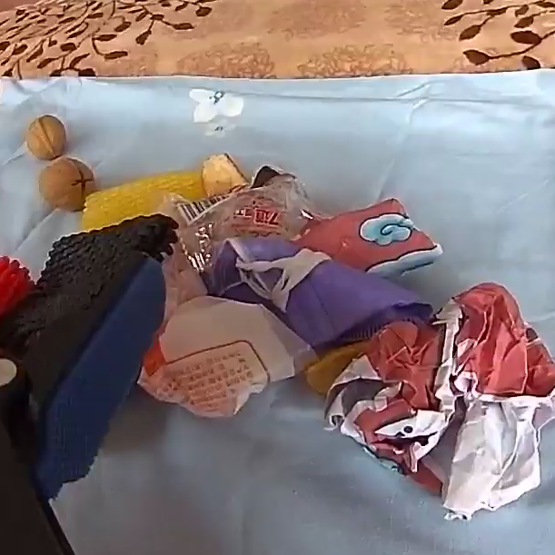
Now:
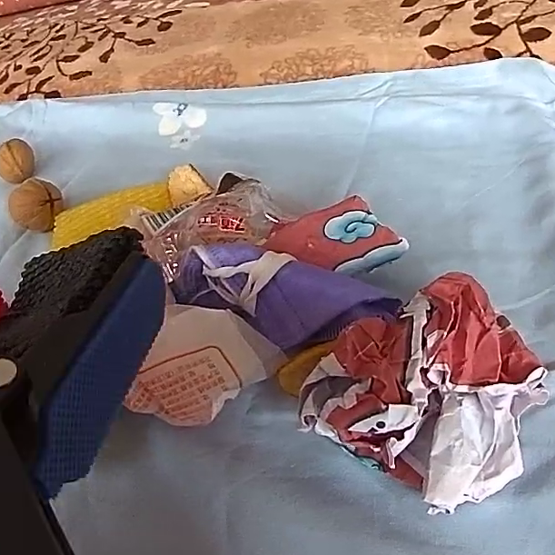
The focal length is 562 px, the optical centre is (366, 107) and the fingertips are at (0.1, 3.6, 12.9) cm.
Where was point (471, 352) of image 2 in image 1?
[499, 363]
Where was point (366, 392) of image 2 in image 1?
[396, 397]
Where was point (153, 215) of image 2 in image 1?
[187, 204]
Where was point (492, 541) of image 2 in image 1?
[504, 549]
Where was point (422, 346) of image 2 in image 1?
[453, 354]
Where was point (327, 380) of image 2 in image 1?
[357, 381]
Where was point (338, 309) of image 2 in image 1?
[369, 311]
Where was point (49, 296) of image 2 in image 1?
[79, 278]
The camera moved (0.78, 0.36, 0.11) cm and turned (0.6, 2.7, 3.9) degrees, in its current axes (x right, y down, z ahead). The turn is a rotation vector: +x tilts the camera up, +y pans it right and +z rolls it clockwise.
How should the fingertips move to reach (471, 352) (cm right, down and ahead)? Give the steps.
In image 1: (499, 363)
Lens distortion: too large to triangulate
Estimated depth ≈ 17.6 cm
Right of the camera ≈ 3.6 cm
Down from the camera ≈ 8.4 cm
Offset = (right, down, depth) - fingertips = (3.6, 8.4, 17.6) - (0.1, 3.6, 12.9) = (3.5, 4.8, 4.7) cm
Is that point where the fingertips would close? no
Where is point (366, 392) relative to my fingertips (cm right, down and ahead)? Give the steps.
In image 1: (396, 397)
Lens distortion: too large to triangulate
Estimated depth ≈ 15.6 cm
Right of the camera ≈ 0.0 cm
Down from the camera ≈ 8.7 cm
Offset = (right, down, depth) - fingertips = (0.0, 8.7, 15.6) - (0.1, 3.6, 12.9) = (-0.1, 5.1, 2.7) cm
Is that point where the fingertips would close? no
